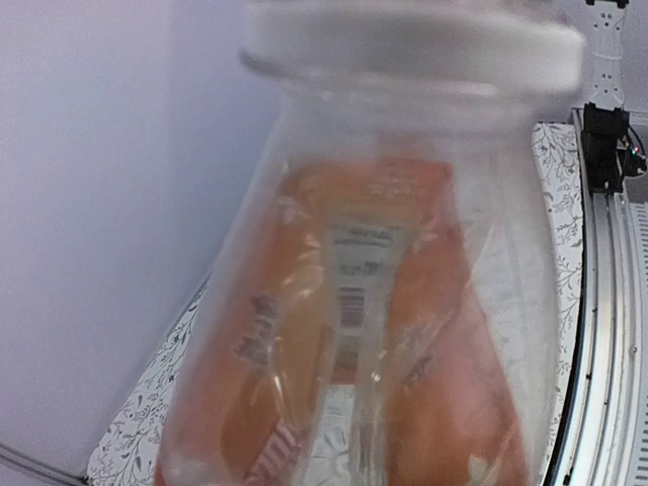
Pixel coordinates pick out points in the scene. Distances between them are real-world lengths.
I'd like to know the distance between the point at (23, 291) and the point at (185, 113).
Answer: Roughly 48.8 cm.
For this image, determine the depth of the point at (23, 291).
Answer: 44.0 cm from the camera.
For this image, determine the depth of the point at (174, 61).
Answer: 63.5 cm, roughly.
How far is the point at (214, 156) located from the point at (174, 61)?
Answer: Estimated: 24.0 cm.
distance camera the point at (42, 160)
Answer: About 45.2 cm.
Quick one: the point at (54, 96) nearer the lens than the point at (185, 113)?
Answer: yes
